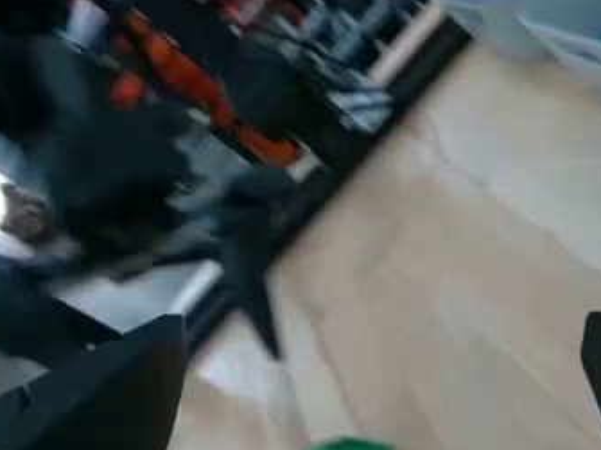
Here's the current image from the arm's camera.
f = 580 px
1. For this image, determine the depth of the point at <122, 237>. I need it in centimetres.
28.5 cm.
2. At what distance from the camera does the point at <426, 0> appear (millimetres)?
2190 mm.
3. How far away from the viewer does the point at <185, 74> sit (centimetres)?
255.0 cm.
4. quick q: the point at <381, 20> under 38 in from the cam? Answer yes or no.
No.
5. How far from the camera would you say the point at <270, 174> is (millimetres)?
318 mm.
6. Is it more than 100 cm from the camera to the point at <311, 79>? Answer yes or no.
No.
